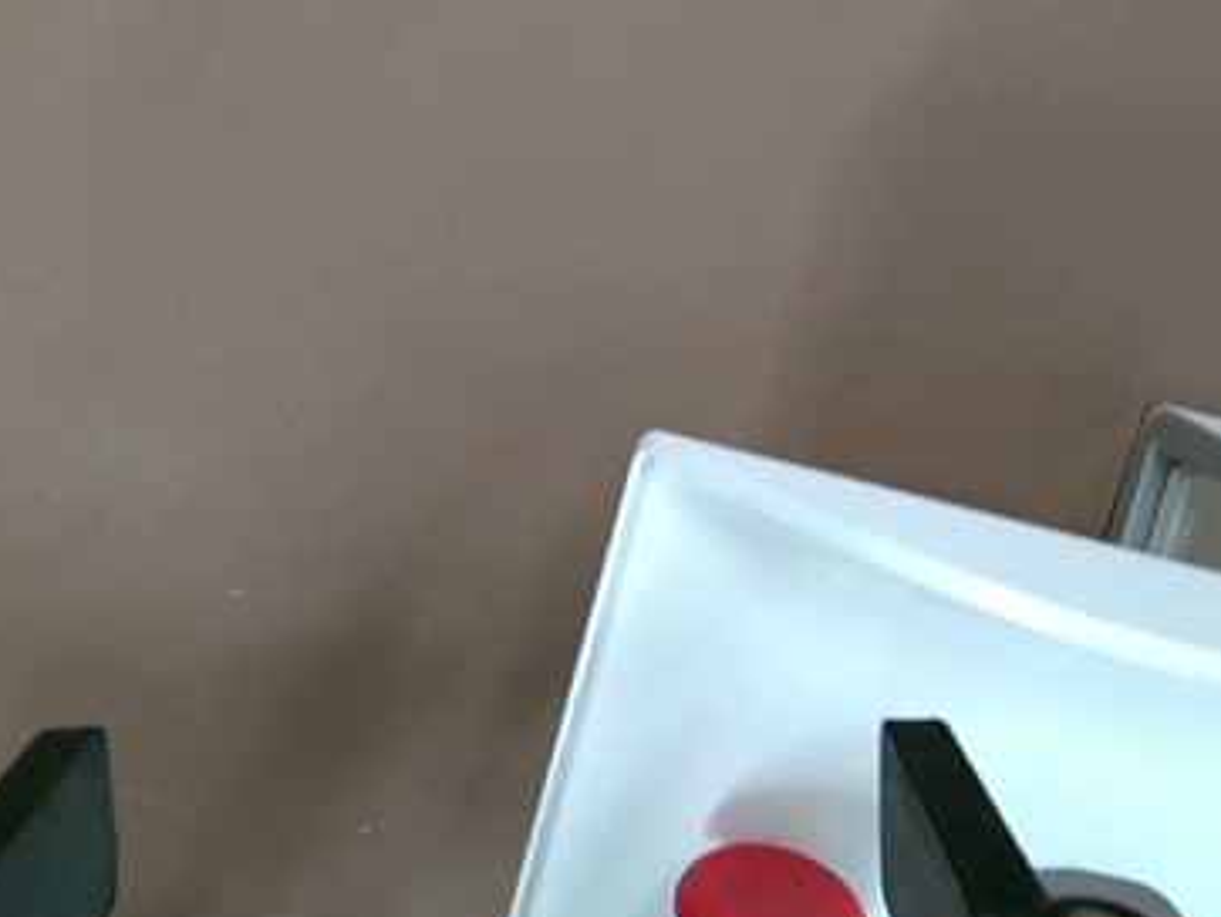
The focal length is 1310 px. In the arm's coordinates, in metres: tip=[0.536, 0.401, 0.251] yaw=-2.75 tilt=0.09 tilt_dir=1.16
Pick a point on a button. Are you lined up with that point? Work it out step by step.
Button: at (770, 911)
Where the gripper would land: (592, 314)
Offset right in the image ~ 0.043 m
Offset up in the image ~ -0.083 m
Image right, in the arm's axes = (cos(yaw), sin(yaw)) = (cos(-2.75), sin(-2.75)) = (-0.924, -0.382)
Image up, in the arm's axes = (-sin(yaw), cos(yaw)) = (0.382, -0.924)
Move = offset right * image right + offset up * image up = 0.043 * (-0.924, -0.382) + (-0.083) * (0.382, -0.924) = (-0.071, 0.060) m
Target = tip + move = (0.536, 0.401) + (-0.071, 0.060) = (0.465, 0.461) m
Length of the move = sqrt((-0.071)**2 + 0.060**2) = 0.093 m
Lined up (within 0.02 m)? 0.093 >= 0.02, so no
